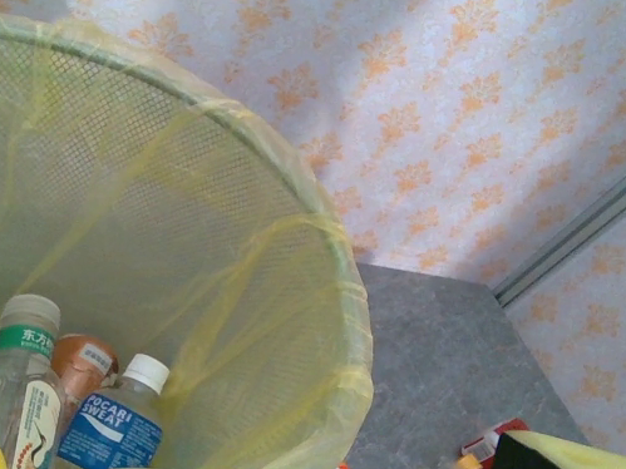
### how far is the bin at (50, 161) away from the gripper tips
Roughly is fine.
~10 inches

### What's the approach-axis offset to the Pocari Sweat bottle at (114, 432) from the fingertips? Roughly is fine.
~7 inches

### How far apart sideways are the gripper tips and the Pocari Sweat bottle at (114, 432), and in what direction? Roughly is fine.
left 3 inches

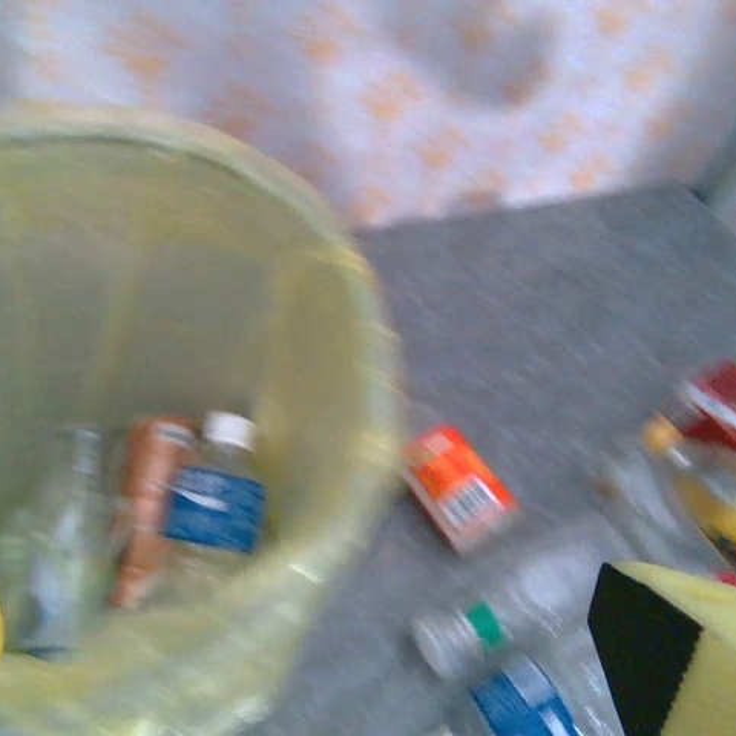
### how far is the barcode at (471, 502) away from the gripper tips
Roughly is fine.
~15 inches

